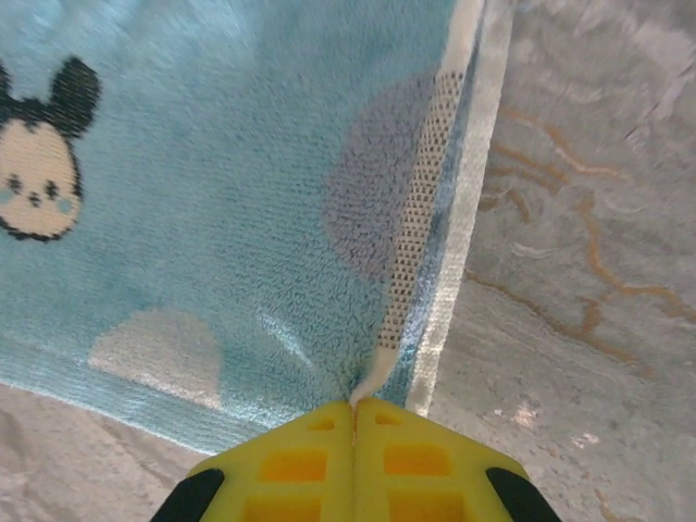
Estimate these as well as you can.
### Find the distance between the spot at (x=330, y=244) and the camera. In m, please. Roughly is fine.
approx. 0.11 metres

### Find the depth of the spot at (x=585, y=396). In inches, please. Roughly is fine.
approx. 4 inches

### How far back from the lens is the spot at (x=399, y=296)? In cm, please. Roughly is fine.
approx. 11 centimetres

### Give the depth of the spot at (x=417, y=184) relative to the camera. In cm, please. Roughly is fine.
approx. 10 centimetres

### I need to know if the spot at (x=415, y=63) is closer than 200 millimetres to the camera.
yes

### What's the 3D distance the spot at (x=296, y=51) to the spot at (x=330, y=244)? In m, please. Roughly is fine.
approx. 0.05 metres

